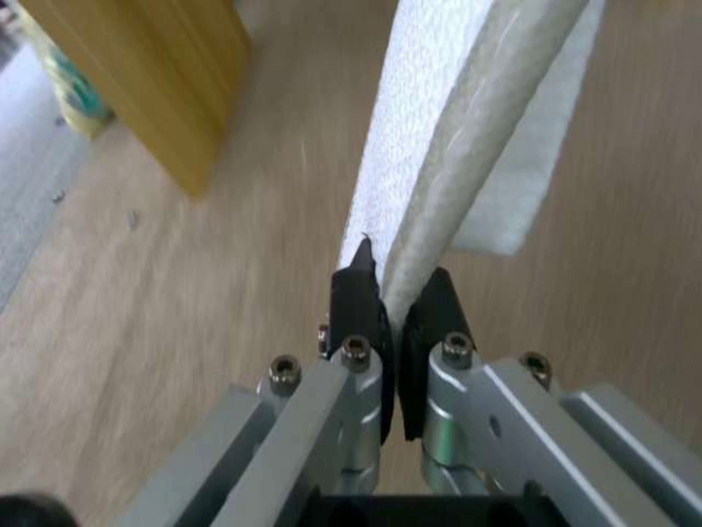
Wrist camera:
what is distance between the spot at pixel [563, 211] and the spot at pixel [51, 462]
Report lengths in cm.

About 68.6 cm

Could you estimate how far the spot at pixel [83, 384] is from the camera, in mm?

About 535 mm

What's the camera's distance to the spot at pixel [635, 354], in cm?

About 25.6 cm

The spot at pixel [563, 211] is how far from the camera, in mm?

About 321 mm

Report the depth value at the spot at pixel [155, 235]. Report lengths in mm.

About 619 mm

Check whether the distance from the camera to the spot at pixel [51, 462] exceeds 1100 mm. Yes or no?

No

